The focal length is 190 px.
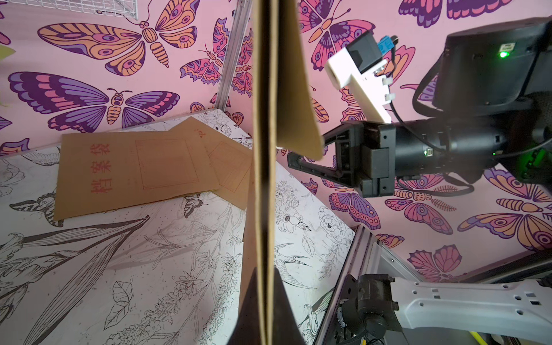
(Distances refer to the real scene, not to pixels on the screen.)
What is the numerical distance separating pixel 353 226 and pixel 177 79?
77.4cm

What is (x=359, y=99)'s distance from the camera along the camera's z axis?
0.699ft

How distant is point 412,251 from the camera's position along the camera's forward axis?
24.28 inches

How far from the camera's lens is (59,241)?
1.160 feet

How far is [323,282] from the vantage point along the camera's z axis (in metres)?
0.51

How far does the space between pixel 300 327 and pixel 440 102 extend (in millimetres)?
454

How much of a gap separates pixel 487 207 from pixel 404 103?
311 mm

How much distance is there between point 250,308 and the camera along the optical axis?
2.69 inches

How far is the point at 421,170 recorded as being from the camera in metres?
0.20

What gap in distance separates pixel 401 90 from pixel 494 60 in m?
0.39

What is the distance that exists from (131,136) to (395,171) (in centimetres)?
63.8

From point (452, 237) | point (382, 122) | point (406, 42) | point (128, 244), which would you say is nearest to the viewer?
point (382, 122)

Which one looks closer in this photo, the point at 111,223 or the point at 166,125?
the point at 111,223

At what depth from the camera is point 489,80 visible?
6.23 inches

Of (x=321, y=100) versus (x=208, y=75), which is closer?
(x=321, y=100)

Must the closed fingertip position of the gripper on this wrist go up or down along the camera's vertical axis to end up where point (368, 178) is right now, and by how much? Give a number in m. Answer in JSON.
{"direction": "up", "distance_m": 0.042}

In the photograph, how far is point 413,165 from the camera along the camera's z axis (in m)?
0.20

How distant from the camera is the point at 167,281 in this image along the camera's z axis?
0.38 meters

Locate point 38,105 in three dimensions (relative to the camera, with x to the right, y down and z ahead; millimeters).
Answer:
(-495, -128, 419)

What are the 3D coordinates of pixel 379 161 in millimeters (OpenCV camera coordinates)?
(106, -7, 183)

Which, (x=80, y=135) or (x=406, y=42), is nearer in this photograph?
(x=406, y=42)

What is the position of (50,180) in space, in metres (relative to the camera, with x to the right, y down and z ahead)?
(-0.458, 0.024, 0.411)

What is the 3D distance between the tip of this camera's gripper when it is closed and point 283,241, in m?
0.47

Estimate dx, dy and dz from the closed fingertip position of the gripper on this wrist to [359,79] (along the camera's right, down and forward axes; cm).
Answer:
(9.4, -13.6, 10.2)

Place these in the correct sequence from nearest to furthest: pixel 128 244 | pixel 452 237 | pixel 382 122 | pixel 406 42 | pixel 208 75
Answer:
pixel 382 122
pixel 128 244
pixel 406 42
pixel 452 237
pixel 208 75

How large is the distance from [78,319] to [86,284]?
0.156 feet

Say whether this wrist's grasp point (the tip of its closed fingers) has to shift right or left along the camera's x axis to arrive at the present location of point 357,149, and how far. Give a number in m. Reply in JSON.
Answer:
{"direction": "right", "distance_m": 0.098}
